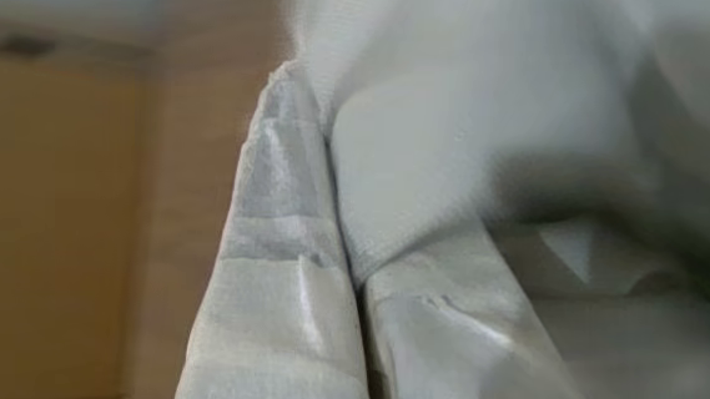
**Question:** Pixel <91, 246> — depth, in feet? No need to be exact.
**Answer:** 5

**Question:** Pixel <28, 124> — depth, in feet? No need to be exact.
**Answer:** 5

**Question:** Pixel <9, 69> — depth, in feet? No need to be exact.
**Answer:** 5

